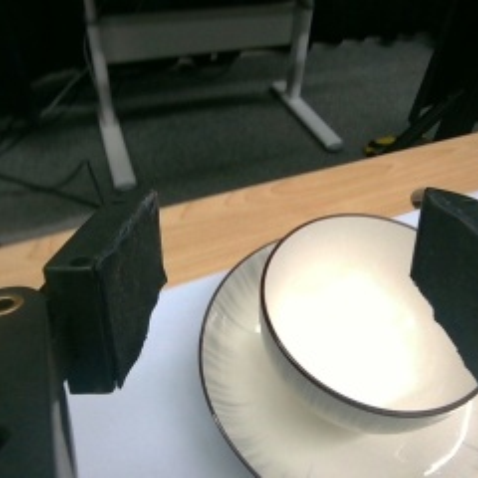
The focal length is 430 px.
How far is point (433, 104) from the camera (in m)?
1.34
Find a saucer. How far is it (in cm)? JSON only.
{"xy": [285, 443], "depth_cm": 22.0}
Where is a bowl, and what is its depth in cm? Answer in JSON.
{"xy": [367, 363], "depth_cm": 25.7}
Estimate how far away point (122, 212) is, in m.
0.09
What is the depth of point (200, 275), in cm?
32.7
